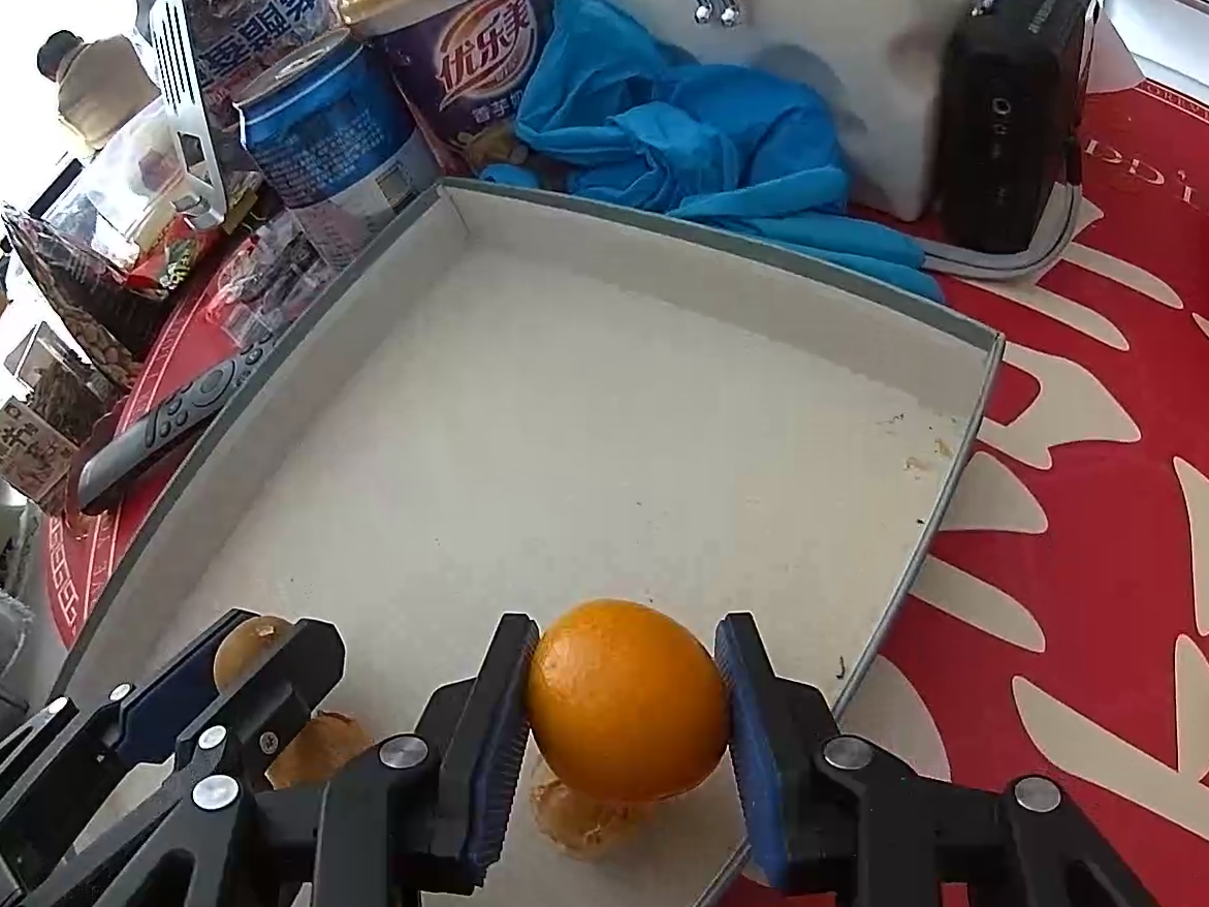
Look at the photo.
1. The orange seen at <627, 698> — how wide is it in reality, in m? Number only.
0.032
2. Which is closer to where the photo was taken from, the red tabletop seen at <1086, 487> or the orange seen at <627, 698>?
orange
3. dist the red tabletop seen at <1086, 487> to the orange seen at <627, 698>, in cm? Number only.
14.2
